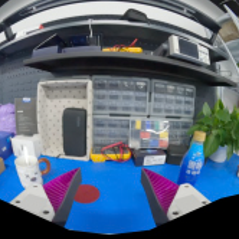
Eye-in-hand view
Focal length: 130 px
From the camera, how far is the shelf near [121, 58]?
450 millimetres

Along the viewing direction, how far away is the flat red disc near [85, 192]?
327 millimetres

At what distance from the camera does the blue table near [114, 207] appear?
278 millimetres

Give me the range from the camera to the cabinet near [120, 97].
594 millimetres

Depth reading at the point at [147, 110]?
610 millimetres

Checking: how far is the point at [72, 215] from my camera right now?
228 millimetres

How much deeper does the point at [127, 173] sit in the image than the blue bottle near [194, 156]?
222 millimetres

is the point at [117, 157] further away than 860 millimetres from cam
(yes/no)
no

